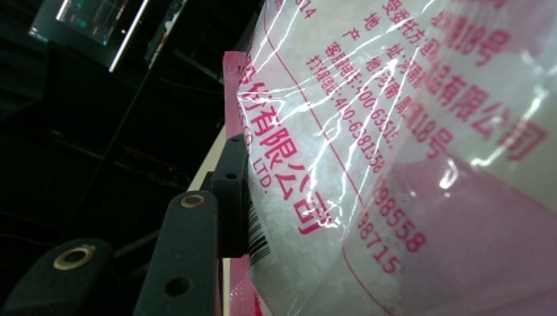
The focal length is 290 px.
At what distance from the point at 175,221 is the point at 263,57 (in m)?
0.073

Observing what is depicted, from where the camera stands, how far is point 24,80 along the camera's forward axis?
5.610ft

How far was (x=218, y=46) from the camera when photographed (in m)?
1.710

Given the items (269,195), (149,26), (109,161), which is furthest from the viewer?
(149,26)

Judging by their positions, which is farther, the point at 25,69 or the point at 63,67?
the point at 25,69

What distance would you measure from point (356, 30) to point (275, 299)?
8.4cm

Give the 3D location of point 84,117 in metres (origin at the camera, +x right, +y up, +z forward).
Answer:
(-1.045, 0.217, 1.526)

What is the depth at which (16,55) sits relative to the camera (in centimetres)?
166.2

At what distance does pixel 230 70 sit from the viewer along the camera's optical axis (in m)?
0.149

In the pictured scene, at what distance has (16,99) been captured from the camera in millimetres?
1725

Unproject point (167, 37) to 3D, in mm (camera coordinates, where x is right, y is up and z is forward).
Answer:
(-420, 455, 1072)

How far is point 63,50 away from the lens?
55.03 inches

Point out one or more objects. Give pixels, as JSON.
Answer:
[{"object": "printed film", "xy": [393, 132]}]

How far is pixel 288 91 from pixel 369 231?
0.171 ft

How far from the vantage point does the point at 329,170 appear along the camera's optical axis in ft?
0.260

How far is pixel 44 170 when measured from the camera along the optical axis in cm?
139.0

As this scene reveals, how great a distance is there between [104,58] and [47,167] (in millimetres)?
619
